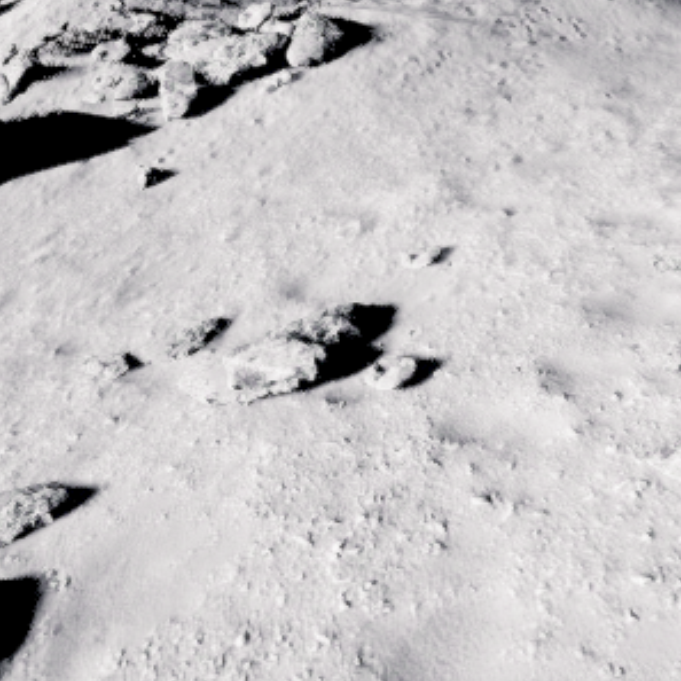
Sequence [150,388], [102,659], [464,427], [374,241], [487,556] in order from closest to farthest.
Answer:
[487,556]
[102,659]
[464,427]
[150,388]
[374,241]

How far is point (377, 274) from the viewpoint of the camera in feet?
30.3

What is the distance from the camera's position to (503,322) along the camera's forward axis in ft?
24.5

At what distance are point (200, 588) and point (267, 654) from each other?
2.99 feet

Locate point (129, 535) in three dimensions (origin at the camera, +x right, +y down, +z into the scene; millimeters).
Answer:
(-1681, 1591, 6336)

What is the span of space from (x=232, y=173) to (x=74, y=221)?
286cm

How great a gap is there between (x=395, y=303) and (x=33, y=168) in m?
10.3

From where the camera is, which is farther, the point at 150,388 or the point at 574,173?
the point at 574,173

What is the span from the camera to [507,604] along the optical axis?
15.0 ft

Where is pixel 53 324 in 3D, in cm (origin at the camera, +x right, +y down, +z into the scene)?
(-373, -23, 1036)

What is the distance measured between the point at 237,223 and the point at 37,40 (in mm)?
11256

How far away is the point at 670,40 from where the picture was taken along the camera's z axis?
15.3 meters

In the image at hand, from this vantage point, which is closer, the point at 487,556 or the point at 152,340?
the point at 487,556

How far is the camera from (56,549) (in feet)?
21.2

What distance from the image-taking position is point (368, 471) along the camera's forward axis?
6.13 m

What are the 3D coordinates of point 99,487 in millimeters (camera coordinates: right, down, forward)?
(-2127, 1323, 7033)

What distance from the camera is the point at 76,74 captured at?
61.5 feet

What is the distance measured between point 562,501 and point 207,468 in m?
3.23

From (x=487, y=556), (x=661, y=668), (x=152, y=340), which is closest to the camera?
(x=661, y=668)

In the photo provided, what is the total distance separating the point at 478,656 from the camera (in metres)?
4.33

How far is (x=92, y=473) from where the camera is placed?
7250 millimetres

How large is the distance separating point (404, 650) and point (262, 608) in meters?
1.15
